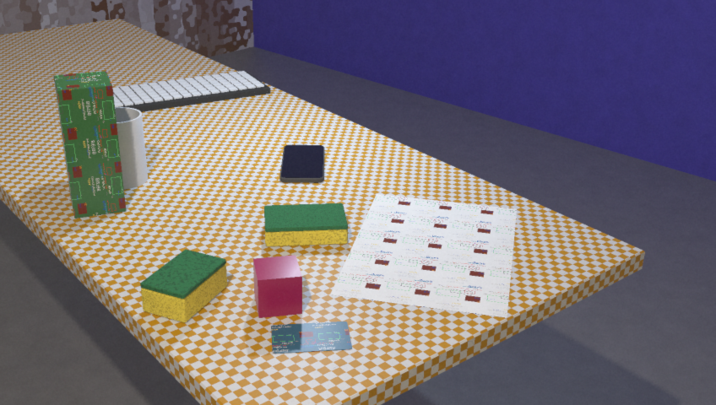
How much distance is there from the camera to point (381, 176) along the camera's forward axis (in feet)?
4.347

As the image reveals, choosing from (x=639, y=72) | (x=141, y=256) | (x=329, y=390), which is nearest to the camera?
(x=329, y=390)

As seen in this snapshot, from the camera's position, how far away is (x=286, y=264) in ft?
3.166

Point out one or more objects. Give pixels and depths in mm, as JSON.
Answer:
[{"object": "card", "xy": [311, 337], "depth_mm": 919}, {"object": "phone", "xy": [302, 164], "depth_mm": 1344}]

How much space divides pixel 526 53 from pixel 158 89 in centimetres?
216.5

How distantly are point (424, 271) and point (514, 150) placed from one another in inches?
92.43

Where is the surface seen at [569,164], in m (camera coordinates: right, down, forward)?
(0.812, -0.148, 3.208)

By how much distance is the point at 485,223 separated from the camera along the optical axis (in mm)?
1183

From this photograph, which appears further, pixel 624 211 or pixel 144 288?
pixel 624 211

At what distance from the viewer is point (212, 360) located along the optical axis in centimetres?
87.9

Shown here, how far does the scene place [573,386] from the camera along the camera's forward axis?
1.967 meters

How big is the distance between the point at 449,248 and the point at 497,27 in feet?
8.496

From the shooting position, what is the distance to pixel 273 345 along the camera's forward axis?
2.967 feet

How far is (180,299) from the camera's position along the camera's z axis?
92.8 cm

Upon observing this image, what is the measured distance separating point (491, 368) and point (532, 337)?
18.1cm

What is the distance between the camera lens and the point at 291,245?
110.8cm

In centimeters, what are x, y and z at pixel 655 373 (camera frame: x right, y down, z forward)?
(72.0, 41.4, 202.1)

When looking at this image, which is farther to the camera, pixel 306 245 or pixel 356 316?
pixel 306 245
